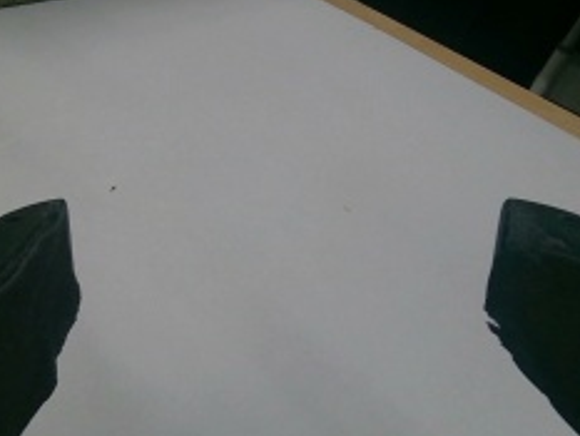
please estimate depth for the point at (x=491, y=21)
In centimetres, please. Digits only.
163.0
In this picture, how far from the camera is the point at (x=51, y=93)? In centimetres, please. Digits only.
27.2
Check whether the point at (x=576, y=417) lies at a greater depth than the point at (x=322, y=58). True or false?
False
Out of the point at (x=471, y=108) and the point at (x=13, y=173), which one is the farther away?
point at (x=471, y=108)
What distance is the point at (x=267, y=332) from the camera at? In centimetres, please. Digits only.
20.5
